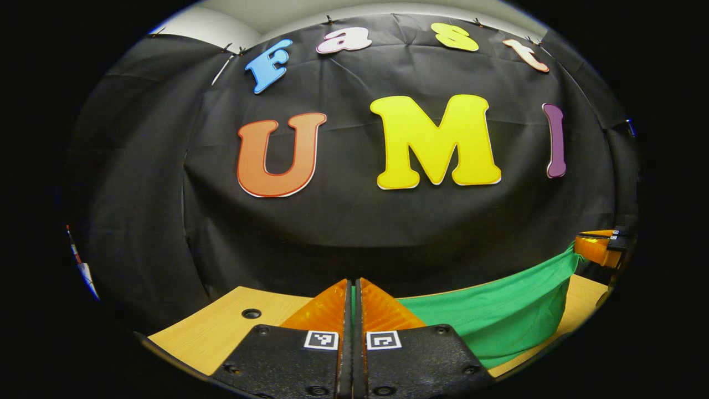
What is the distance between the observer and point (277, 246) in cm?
44.0

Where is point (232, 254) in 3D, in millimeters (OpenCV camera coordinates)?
(-389, 194, 452)

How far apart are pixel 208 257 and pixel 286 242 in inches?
14.02

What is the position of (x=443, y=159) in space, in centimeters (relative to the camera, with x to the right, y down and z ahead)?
(21.8, -11.5, 38.2)

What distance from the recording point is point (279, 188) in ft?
1.418

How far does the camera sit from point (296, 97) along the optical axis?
17.29 inches

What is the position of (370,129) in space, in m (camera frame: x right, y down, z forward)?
(0.042, -0.207, 0.414)

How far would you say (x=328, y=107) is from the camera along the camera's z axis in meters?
0.429

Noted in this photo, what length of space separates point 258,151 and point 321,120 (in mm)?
206

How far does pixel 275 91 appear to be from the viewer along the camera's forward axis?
17.44 inches

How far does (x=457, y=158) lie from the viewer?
376 millimetres

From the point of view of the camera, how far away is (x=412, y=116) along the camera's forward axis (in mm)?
387

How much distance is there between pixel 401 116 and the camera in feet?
1.284

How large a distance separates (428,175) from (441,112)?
20.6cm

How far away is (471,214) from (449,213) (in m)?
0.066

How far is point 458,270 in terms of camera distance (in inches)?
15.78

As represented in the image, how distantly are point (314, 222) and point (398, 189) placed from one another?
22.1cm

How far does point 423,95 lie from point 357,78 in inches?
7.83
